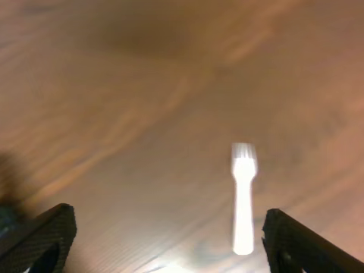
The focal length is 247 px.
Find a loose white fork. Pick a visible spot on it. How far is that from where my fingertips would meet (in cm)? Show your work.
Where the fingertips would meet: pixel (166, 226), depth ≈ 9.5 cm
Loose white fork: pixel (242, 198), depth ≈ 35.7 cm
Ahead = object depth - fingertip depth = 35.7 - 9.5 = 26.2 cm
Right of the fingertips ≈ 10.9 cm
Down from the fingertips ≈ 5.6 cm
Total distance = sqrt(ahead^2 + right^2 + down^2) = sqrt(26.2^2 + 10.9^2 + 5.6^2) = 28.9 cm
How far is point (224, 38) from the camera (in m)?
0.378
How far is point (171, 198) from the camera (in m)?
0.359
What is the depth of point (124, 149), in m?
0.367
